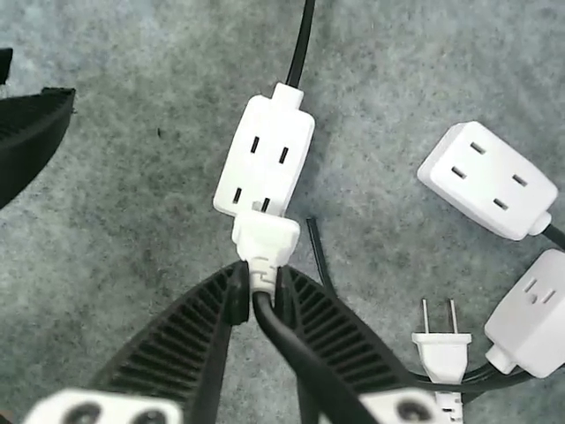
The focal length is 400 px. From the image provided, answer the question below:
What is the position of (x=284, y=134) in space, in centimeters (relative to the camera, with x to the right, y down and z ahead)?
(-0.3, -3.0, 15.4)

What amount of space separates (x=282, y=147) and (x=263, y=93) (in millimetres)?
35

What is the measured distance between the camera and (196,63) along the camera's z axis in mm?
174

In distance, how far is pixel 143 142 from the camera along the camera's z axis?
0.581ft

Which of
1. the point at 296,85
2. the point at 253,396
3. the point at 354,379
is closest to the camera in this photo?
the point at 354,379

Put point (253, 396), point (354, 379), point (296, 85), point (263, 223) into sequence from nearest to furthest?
point (354, 379)
point (263, 223)
point (296, 85)
point (253, 396)

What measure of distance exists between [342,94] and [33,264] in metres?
0.16

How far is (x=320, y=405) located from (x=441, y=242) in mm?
123

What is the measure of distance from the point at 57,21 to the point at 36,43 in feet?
0.04

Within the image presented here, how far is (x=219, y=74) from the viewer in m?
0.17

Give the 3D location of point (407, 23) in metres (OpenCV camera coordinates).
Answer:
(0.050, -0.082, 0.173)

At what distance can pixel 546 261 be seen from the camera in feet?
0.57

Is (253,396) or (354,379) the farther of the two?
(253,396)

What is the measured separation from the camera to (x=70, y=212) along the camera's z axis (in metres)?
0.18

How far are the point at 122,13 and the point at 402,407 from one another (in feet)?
0.60

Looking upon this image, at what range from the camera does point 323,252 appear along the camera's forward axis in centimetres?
18.2

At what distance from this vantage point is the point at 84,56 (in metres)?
0.17

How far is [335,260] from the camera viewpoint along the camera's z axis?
0.18 meters

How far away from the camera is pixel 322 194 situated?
7.07 inches

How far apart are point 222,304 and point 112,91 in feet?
0.39

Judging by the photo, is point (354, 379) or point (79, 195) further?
point (79, 195)

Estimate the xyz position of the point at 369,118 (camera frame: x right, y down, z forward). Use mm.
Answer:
(35, -42, 176)
